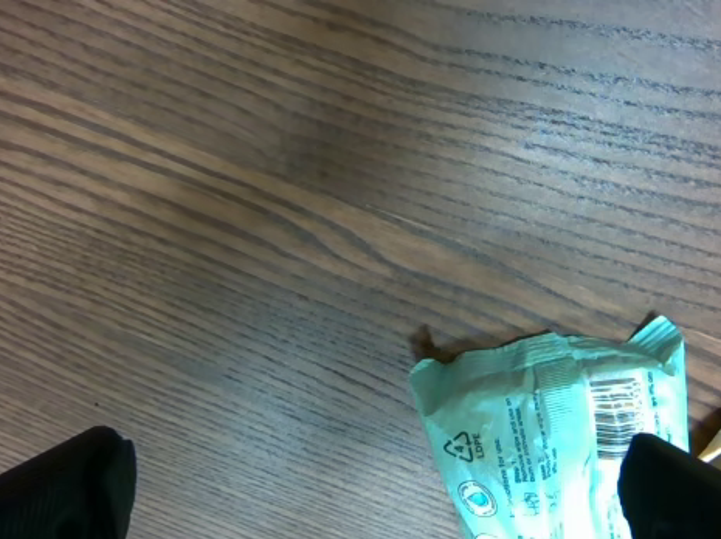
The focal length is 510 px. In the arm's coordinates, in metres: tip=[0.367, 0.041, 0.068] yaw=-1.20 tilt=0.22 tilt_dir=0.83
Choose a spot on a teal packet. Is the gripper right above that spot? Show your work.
Teal packet: at (537, 408)
Spot straight below the gripper: (386, 324)
Offset right in the image ≈ 0.046 m
Offset up in the image ≈ -0.017 m
Image right, in the arm's axes = (cos(yaw), sin(yaw)) = (cos(-1.20), sin(-1.20)) = (0.362, -0.932)
Image up, in the arm's axes = (-sin(yaw), cos(yaw)) = (0.932, 0.362)
Move = offset right · image right + offset up · image up = 0.046 · (0.362, -0.932) + (-0.017) · (0.932, 0.362) = (0.001, -0.049) m
Goal = tip + move = (0.367, 0.041) + (0.001, -0.049) = (0.368, -0.008) m
Distance to move = √(0.001² + (-0.049)²) = 0.049 m
Lined up (within 0.02 m)? 0.049 ≥ 0.02, so no
